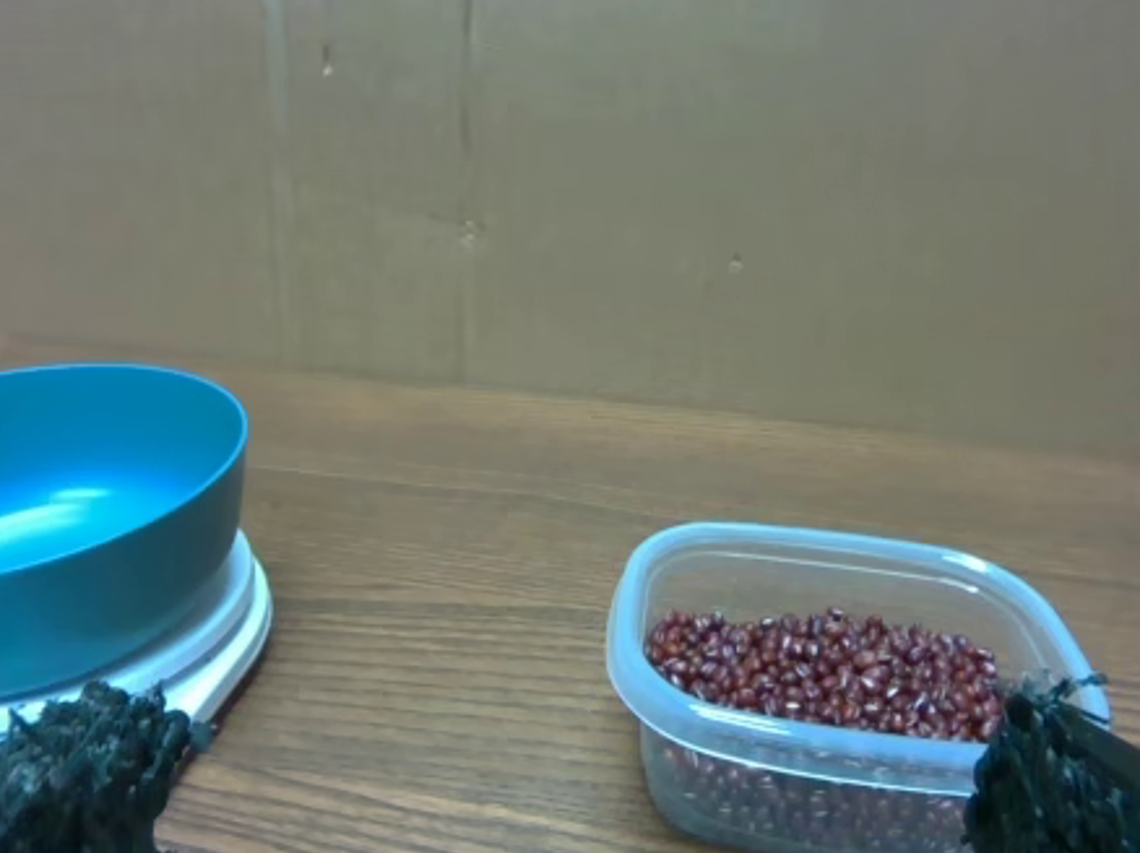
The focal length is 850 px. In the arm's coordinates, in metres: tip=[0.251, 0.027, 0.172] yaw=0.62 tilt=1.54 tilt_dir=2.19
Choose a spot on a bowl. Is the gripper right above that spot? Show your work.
Bowl: at (826, 794)
Spot straight below the gripper: below the image
Offset right in the image ≈ 0.084 m
Offset up in the image ≈ 0.116 m
Image right, in the arm's axes = (cos(yaw), sin(yaw)) = (cos(0.62), sin(0.62)) = (0.814, 0.581)
Image up, in the arm's axes = (-sin(yaw), cos(yaw)) = (-0.581, 0.814)
Move = offset right × image right + offset up × image up = 0.084 × (0.814, 0.581) + 0.116 × (-0.581, 0.814) = (0.001, 0.143) m
Target = tip + move = (0.251, 0.027) + (0.001, 0.143) = (0.252, 0.170) m
Distance to move = √(0.001² + 0.143²) = 0.143 m
Lined up (within 0.02 m)? 0.143 ≥ 0.02, so no
